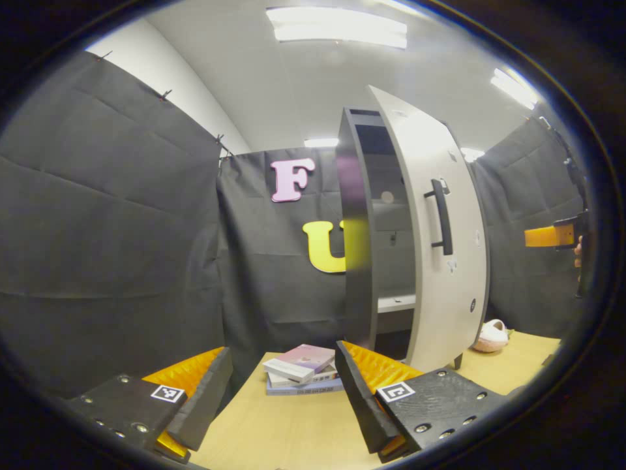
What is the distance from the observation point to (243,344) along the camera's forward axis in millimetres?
879

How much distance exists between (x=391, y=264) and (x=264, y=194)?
2.668ft

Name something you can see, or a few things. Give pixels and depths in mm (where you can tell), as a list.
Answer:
- wooden table (280,431)
- tall grey cabinet (357,248): 585 mm

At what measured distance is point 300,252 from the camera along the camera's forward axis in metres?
1.04

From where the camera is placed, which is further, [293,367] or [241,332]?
[241,332]

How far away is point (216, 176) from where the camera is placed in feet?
3.74

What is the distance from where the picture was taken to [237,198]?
1.12 m

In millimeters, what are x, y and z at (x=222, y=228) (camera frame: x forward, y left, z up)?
(1050, 486, 43)

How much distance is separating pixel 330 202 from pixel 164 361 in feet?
3.82

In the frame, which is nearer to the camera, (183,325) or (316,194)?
(183,325)

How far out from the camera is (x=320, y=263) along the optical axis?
1.02 m

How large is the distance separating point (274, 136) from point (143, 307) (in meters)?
2.80

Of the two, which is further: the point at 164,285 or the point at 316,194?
the point at 316,194

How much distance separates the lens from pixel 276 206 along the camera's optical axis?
1.13m

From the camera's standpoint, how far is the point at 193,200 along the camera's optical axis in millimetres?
886

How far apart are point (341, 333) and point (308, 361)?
38.6 cm

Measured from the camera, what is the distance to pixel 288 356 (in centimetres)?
59.1

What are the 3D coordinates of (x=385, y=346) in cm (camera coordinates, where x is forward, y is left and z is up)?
(55.8, -25.2, -39.9)
